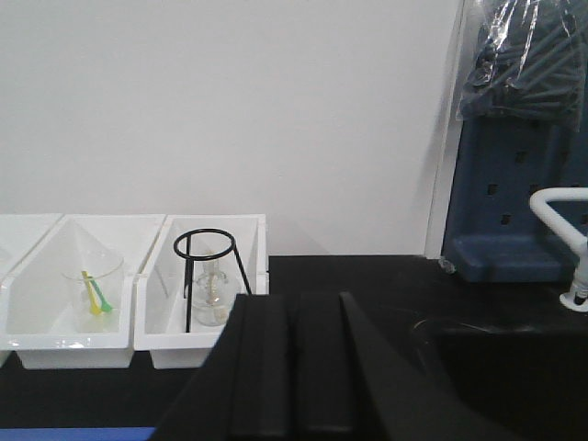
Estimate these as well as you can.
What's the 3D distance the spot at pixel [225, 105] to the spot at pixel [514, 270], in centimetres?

About 52.2 centimetres.

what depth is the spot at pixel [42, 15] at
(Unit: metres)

Close to 0.649 metres.

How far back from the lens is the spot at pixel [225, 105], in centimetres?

71.2 centimetres from the camera.

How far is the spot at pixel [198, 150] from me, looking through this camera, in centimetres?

The spot at pixel [198, 150] sits about 74.0 centimetres away.

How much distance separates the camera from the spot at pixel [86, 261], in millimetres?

The camera is 708 millimetres from the spot at pixel [86, 261].

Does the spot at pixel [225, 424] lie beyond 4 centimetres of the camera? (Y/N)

Y.

